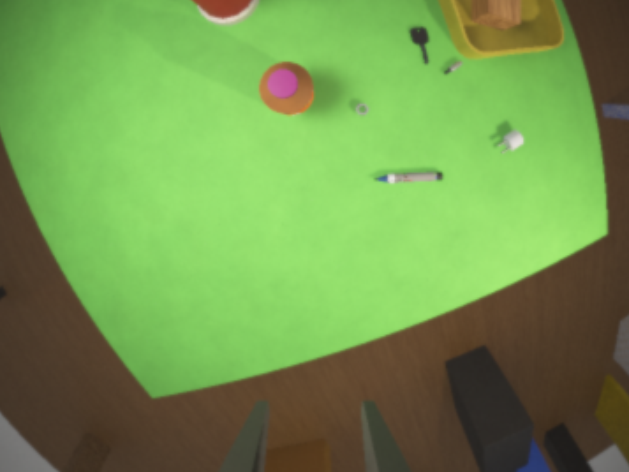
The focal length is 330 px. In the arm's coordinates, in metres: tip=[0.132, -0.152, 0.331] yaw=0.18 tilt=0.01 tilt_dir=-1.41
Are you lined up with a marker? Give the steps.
Marker: at (411, 177)
Spot straight below the gripper: (315, 200)
Error right in the image: about 0.139 m
Error up in the image: about 0.040 m
Image right, in the arm's axes = (cos(yaw), sin(yaw)) = (cos(0.18), sin(0.18)) = (0.984, 0.179)
Image up, in the arm's axes = (-sin(yaw), cos(yaw)) = (-0.179, 0.984)
Move = error right * image right + error up * image up = 0.139 * (0.984, 0.179) + 0.040 * (-0.179, 0.984) = (0.130, 0.064) m
New position = tip + move = (0.132, -0.152) + (0.130, 0.064) = (0.262, -0.088) m
Distance to move = sqrt(0.130^2 + 0.064^2) = 0.145 m
Lined up (within 0.02 m)? 0.145 >= 0.02, so no
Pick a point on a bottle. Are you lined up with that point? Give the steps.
Bottle: at (286, 87)
Spot straight below the gripper: (315, 200)
Error right in the image: about -0.028 m
Error up in the image: about 0.153 m
Image right, in the arm's axes = (cos(yaw), sin(yaw)) = (cos(0.18), sin(0.18)) = (0.984, 0.179)
Image up, in the arm's axes = (-sin(yaw), cos(yaw)) = (-0.179, 0.984)
Move = error right * image right + error up * image up = -0.028 * (0.984, 0.179) + 0.153 * (-0.179, 0.984) = (-0.055, 0.146) m
New position = tip + move = (0.132, -0.152) + (-0.055, 0.146) = (0.077, -0.006) m
Distance to move = sqrt((-0.055)^2 + 0.146^2) = 0.156 m
Lined up (within 0.02 m)? 0.156 >= 0.02, so no
